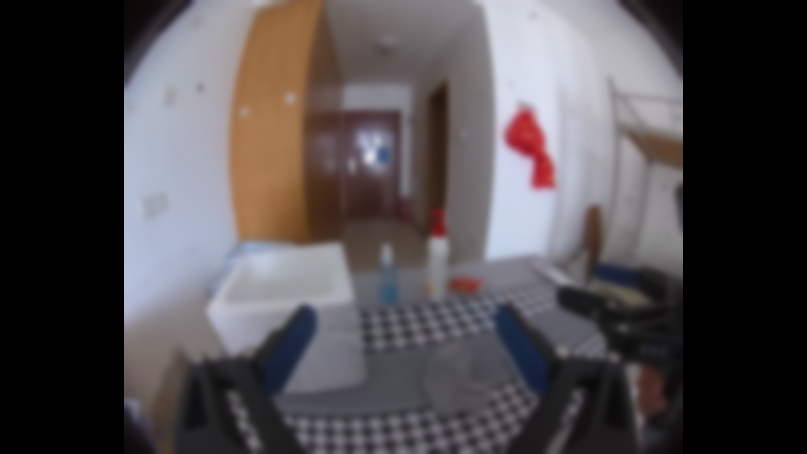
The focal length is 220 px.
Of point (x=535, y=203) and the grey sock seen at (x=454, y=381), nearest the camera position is the grey sock seen at (x=454, y=381).
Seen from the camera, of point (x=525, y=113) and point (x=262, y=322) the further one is point (x=525, y=113).
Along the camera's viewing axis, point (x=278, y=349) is 0.07 meters out.
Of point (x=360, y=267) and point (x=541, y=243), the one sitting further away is point (x=360, y=267).
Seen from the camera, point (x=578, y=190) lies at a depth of 1.55 meters.
